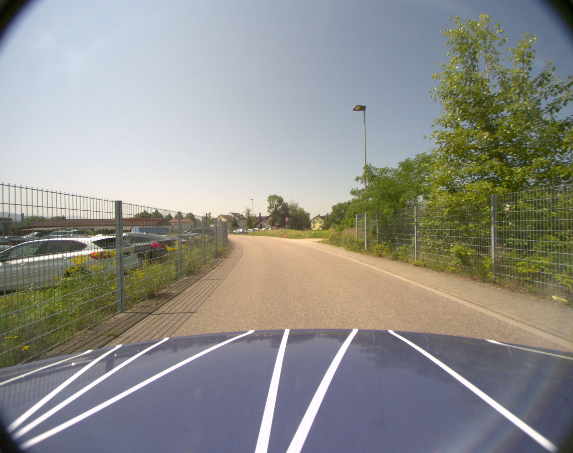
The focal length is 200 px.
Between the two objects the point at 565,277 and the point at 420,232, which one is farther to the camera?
the point at 420,232

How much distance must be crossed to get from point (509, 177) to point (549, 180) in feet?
2.16

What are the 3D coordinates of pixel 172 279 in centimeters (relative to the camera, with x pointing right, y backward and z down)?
(-346, -605, 151)

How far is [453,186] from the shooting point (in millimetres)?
6284

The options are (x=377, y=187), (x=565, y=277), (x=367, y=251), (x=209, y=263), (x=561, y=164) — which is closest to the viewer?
(x=565, y=277)

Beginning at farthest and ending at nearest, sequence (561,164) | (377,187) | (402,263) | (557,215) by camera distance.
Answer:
1. (377,187)
2. (402,263)
3. (561,164)
4. (557,215)

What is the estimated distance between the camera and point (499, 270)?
4977mm

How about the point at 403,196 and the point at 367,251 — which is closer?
the point at 403,196

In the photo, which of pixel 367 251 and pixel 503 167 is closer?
pixel 503 167

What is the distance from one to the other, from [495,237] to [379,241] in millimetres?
4677

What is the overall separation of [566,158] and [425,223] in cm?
335

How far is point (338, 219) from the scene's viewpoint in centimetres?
7517

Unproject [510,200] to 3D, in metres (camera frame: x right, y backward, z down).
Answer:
(5.10, -4.60, -0.66)

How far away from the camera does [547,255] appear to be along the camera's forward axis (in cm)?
414

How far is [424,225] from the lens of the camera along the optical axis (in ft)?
22.9

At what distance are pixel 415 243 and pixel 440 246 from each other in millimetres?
845

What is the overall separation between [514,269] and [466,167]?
3.38 m

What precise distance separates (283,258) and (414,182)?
7005 mm

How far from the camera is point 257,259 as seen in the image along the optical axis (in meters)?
10.7

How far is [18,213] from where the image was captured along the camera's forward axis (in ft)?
7.59

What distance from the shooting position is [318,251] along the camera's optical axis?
13140mm

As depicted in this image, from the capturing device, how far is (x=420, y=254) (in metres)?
7.26

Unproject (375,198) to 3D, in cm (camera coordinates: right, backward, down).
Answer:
(364, -833, -125)
